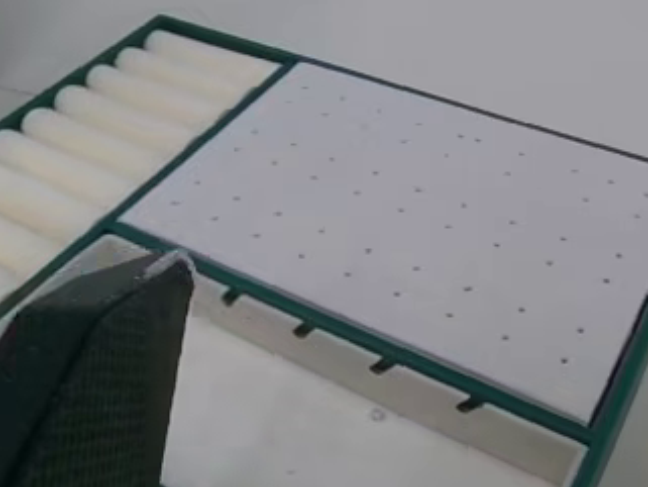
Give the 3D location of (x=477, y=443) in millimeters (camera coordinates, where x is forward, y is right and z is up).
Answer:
(177, 35, -45)

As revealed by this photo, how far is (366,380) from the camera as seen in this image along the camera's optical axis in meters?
0.188

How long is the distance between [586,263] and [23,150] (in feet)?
0.565

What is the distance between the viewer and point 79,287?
8.2cm

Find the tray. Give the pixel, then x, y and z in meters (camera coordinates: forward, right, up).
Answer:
(566, 485), at (0.160, 0.050, -0.050)

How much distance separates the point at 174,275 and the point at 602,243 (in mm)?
135

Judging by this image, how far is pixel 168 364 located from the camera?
9.3cm

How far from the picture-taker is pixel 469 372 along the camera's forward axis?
0.176 meters

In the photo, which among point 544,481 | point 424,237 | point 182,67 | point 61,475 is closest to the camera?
point 61,475

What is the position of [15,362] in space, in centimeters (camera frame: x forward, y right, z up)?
(7.1, -2.6, -1.0)

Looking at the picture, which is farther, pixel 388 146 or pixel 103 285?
pixel 388 146

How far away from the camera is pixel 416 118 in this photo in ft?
0.784

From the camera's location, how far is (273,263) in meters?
0.203

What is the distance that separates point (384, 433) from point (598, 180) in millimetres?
92

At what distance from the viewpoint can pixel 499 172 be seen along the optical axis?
8.57 inches

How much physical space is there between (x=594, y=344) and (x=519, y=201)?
48 mm

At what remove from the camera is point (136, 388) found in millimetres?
82
